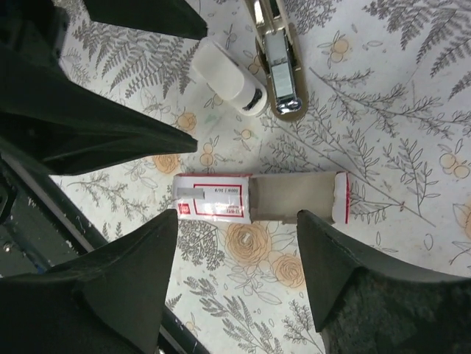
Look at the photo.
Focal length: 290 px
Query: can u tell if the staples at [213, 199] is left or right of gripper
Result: left
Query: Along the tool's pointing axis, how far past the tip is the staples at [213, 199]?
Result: 54 mm
